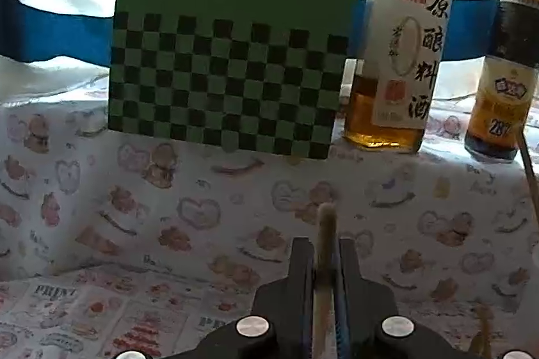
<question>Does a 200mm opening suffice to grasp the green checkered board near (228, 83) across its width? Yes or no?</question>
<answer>yes</answer>
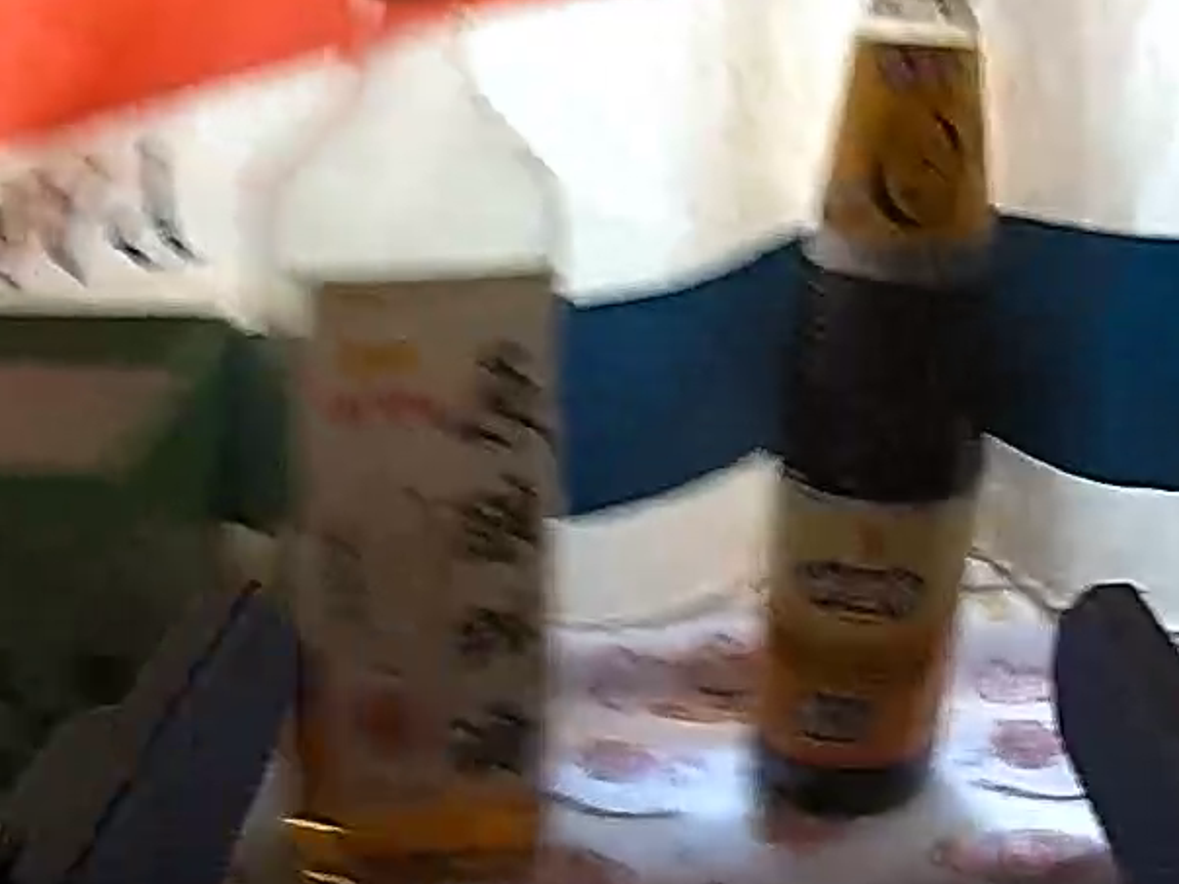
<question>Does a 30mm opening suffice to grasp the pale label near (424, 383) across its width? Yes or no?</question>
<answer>no</answer>
